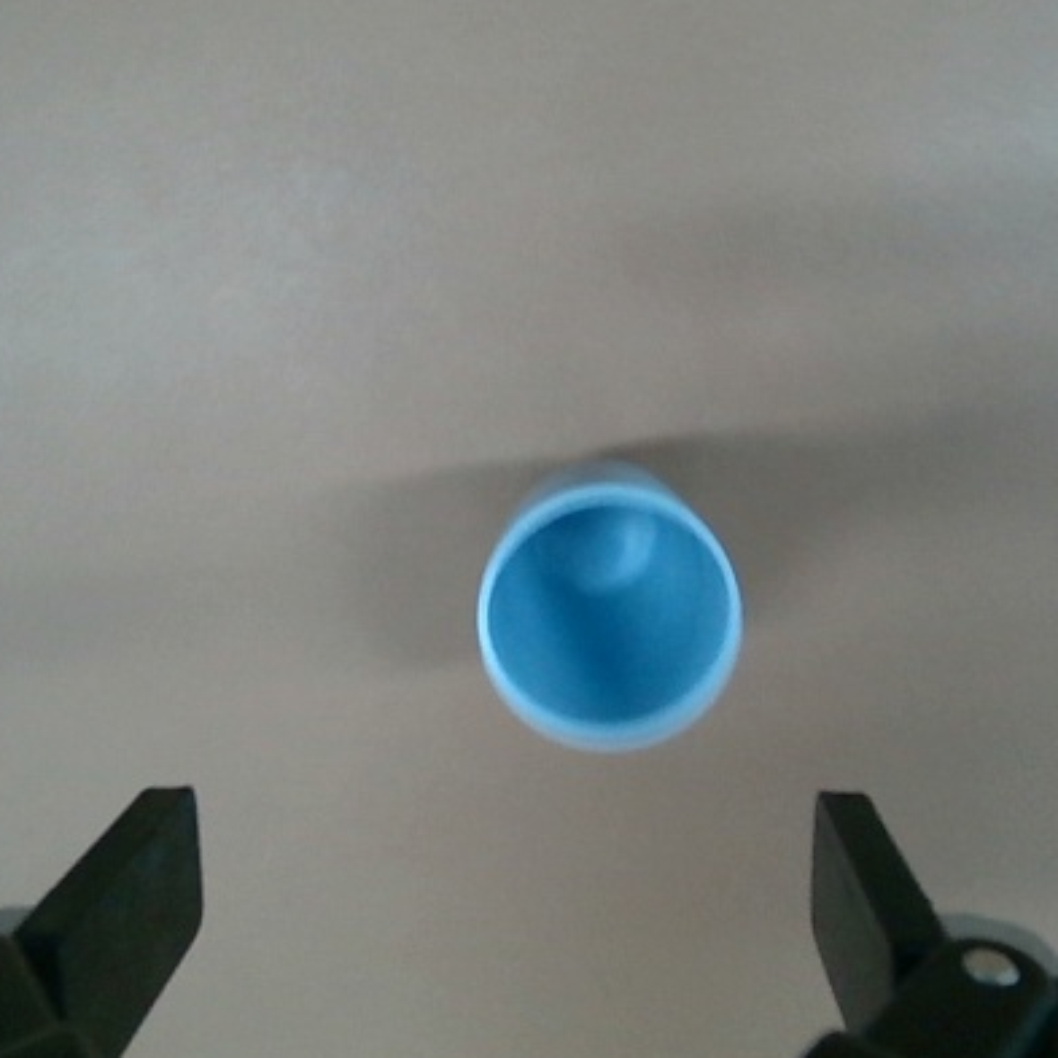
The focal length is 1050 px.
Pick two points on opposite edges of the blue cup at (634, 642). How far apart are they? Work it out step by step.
Real span ≈ 8.2 cm
Edge pixels: (512, 520), (704, 712)
Span in pixels = sqrt((704 - 512)^2 + (712 - 520)^2) = 272 px
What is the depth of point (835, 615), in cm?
41.1
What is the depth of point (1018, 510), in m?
0.404
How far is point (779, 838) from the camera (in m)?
0.428
